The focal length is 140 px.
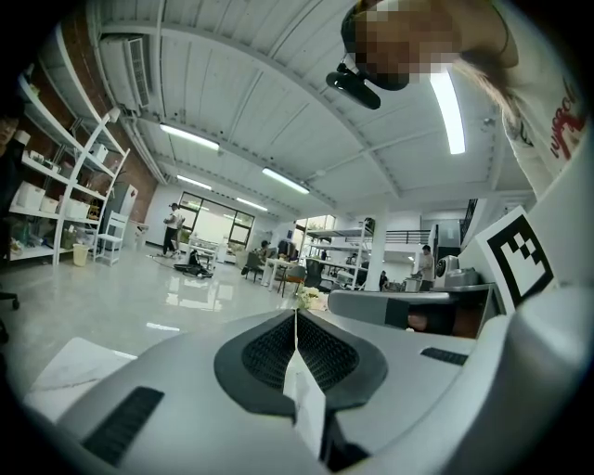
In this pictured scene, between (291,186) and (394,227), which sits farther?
(394,227)

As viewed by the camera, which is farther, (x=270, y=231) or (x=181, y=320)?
(x=270, y=231)

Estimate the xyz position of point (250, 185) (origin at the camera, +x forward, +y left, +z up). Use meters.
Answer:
(4.362, 1.544, 1.800)

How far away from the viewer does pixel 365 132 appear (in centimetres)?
170.5

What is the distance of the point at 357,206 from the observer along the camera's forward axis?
3716 mm

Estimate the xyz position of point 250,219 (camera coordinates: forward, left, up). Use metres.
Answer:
(5.287, 1.814, 0.772)

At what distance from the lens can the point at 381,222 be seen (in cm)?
305.9

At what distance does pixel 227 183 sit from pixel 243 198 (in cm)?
84.2

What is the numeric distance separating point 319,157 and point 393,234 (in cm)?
743.4

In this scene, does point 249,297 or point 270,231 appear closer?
point 249,297

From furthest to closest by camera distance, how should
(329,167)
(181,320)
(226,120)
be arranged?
(329,167) > (226,120) > (181,320)

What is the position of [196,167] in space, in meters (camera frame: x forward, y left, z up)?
(3.595, 3.168, 2.272)

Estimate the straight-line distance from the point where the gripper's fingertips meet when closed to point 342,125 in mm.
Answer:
2196

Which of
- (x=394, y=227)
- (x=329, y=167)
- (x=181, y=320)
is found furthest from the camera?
(x=394, y=227)

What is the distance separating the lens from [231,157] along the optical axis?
9.873ft

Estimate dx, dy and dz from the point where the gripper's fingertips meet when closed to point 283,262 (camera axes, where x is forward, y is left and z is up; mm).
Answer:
(3350, 336, -521)

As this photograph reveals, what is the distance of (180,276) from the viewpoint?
2.373 metres

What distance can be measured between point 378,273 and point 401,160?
2.349m

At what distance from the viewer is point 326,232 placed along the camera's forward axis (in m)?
4.039

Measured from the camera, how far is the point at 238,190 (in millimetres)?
4433

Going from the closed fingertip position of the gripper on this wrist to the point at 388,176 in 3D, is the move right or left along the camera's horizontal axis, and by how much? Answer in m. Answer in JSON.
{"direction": "right", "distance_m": 1.809}

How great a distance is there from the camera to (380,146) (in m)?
1.737

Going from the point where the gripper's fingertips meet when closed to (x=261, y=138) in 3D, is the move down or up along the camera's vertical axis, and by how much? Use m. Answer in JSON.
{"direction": "up", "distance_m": 1.972}

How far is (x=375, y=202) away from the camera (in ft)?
10.801

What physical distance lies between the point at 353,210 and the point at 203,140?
3910mm

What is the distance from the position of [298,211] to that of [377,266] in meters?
3.558

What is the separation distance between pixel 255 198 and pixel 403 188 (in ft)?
14.753
